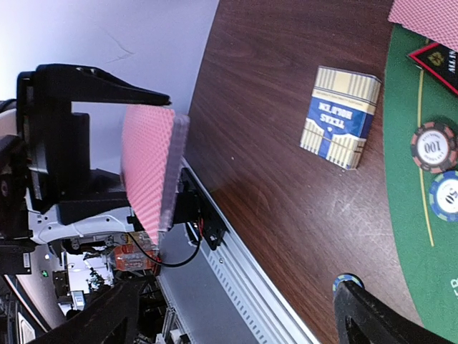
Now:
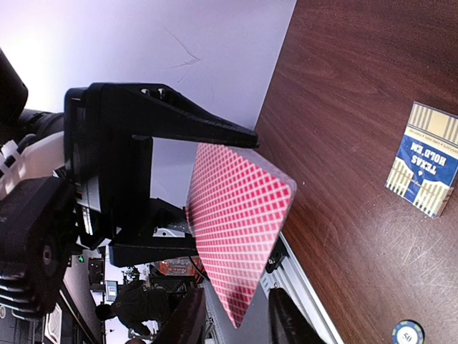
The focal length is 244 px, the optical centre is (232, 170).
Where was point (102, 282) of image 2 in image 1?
[69, 294]
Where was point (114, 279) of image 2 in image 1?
[80, 288]
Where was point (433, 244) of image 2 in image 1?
[354, 196]
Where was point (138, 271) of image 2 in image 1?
[102, 278]
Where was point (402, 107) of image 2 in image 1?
[312, 74]
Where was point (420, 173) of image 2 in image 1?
[329, 129]
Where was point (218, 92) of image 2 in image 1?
[152, 83]
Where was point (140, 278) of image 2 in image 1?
[105, 284]
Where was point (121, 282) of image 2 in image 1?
[87, 291]
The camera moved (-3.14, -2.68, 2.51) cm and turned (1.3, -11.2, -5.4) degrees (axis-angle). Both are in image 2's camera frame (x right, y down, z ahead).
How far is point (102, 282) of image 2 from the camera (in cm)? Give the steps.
Match in image 1: (69, 294)
Lens distortion: too large to triangulate
Estimated depth ≈ 312.4 cm
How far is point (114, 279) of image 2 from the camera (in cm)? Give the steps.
Match in image 1: (80, 288)
Lens distortion: too large to triangulate
Estimated depth ≈ 313.5 cm
